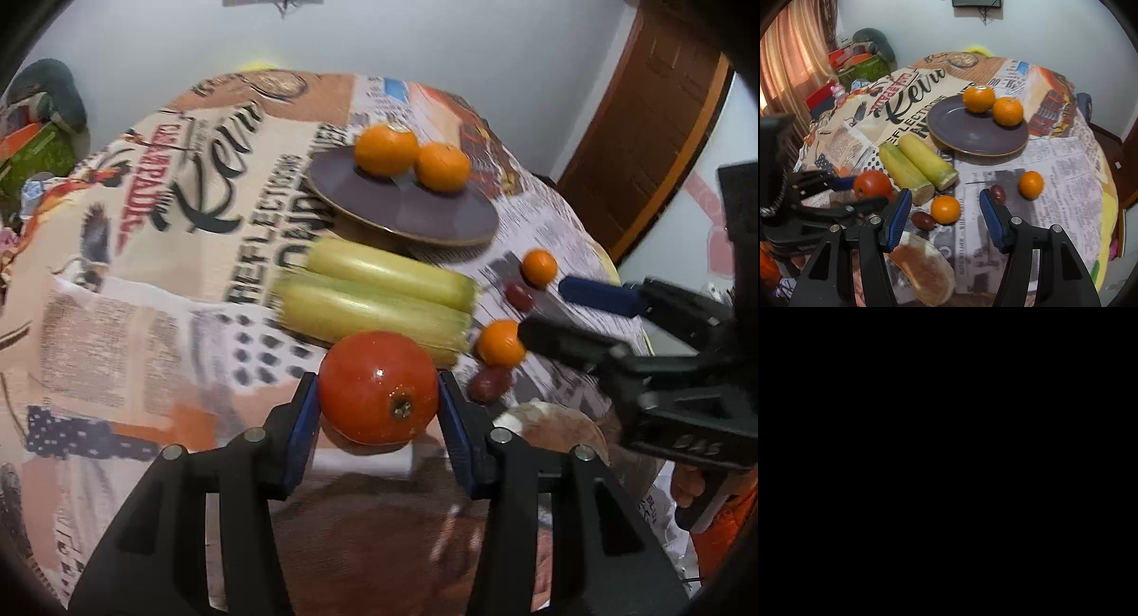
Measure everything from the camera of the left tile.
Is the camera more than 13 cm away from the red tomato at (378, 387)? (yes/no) No
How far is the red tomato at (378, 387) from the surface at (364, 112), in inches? ~19.0 in
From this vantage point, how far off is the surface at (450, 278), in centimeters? ~18.1 cm
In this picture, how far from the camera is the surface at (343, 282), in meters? ~0.158 m
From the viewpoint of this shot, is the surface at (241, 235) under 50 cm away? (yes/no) Yes
